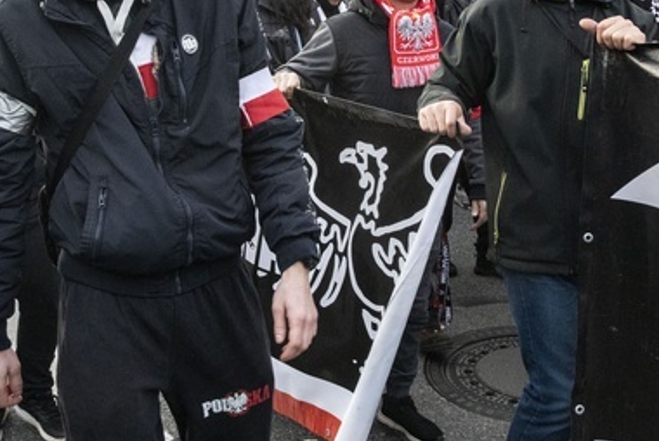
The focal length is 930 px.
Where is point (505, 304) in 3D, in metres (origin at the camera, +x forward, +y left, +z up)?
(5.22, -0.97, -0.46)

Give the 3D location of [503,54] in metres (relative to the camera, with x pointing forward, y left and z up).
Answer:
(2.72, -0.51, 0.49)

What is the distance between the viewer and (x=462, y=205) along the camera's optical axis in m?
7.71

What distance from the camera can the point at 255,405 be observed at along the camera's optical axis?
233 centimetres

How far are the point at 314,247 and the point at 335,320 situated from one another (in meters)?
1.26

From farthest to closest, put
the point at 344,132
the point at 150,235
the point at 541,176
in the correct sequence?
the point at 344,132 → the point at 541,176 → the point at 150,235

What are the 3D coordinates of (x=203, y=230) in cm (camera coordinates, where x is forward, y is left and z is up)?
(210, 28, -2)

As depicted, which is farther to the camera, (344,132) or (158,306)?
(344,132)

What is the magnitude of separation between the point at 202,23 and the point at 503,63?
988 millimetres

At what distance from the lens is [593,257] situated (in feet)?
7.94

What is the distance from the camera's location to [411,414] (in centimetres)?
371

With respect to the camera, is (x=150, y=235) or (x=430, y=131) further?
(x=430, y=131)

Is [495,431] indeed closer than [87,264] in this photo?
No

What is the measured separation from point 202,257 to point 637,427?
118 centimetres

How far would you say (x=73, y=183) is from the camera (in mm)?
2081

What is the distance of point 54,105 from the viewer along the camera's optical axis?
207cm

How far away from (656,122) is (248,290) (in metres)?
1.07

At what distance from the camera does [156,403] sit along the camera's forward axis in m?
2.24

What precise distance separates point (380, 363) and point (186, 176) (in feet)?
3.53

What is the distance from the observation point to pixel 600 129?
7.83 ft

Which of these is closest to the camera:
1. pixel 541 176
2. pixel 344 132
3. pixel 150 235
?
pixel 150 235

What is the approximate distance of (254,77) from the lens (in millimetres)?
2274

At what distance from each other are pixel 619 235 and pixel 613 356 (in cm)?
31
